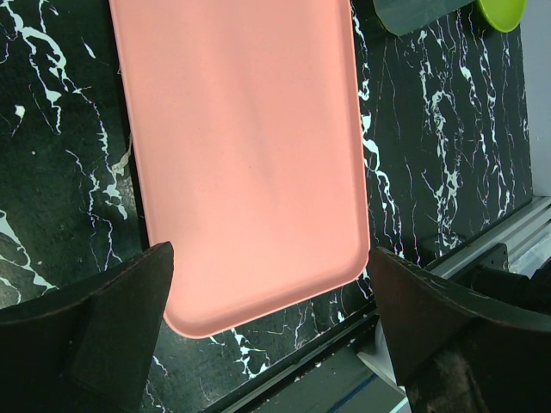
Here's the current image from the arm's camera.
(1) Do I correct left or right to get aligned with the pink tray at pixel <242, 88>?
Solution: left
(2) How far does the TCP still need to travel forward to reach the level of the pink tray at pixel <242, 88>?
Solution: 7.0 inches
